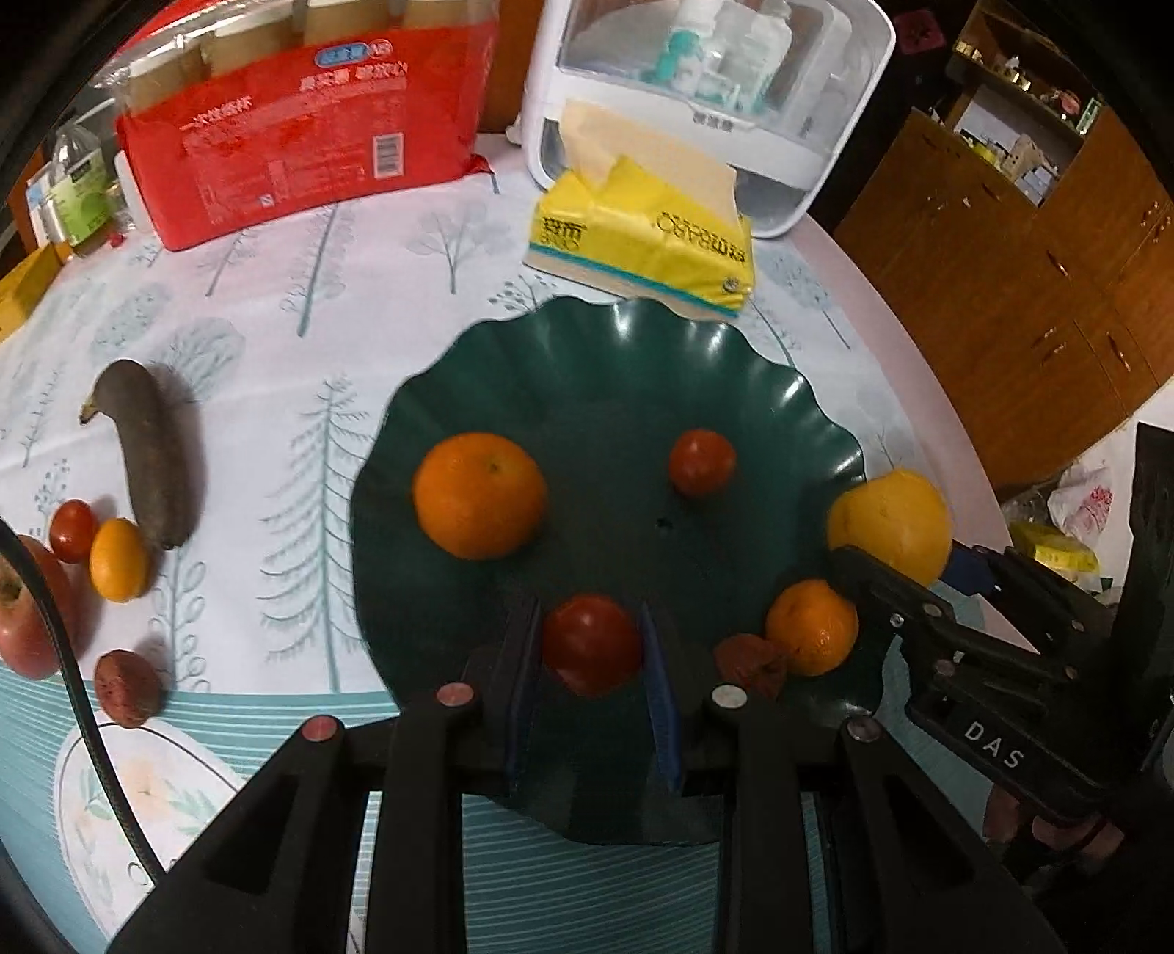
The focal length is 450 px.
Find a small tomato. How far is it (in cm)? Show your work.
Position in the image: (702, 462)
Edges: (668, 463), (736, 463)
Size in pixels = 736 - 668 = 68 px
Real size: about 2.9 cm
Distance from the camera = focal length * real size / size in pixels = 450 * 2.9 / 68 = 19.2 cm
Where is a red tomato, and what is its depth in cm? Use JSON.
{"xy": [591, 649], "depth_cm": 10.4}
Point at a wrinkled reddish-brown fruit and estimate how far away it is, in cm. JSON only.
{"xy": [750, 665], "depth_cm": 14.3}
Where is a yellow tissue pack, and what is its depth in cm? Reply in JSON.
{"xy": [646, 235], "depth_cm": 21.6}
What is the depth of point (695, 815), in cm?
12.3
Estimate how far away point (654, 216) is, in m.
0.214
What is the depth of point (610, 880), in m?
0.124
